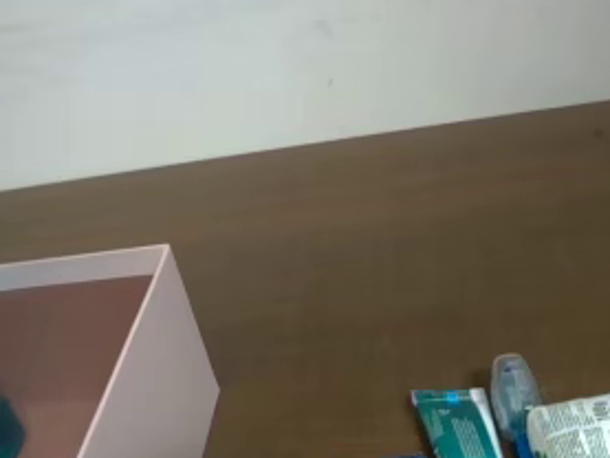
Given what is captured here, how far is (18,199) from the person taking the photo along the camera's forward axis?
660mm

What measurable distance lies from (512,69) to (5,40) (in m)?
0.424

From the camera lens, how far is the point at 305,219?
1.709ft

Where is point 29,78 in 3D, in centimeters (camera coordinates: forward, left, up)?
(62.6, 24.3, 13.3)

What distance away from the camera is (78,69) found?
2.029 ft

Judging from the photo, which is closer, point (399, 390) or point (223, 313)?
point (399, 390)

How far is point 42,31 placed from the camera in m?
0.604

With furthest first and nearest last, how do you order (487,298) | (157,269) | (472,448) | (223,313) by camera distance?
(223,313), (487,298), (157,269), (472,448)

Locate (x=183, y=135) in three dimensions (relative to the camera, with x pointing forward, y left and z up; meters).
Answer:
(0.642, 0.109, 0.083)

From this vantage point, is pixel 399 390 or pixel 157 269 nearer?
pixel 157 269

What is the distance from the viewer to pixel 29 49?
2.010 feet

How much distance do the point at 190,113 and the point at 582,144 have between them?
320mm

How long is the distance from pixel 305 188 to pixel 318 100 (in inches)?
3.67

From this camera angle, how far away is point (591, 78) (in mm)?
587

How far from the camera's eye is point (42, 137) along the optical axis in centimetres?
65.5

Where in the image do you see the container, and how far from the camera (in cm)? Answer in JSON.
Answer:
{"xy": [128, 386], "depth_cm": 26.0}

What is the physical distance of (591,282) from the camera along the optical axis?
0.396 m

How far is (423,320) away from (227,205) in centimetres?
22.3
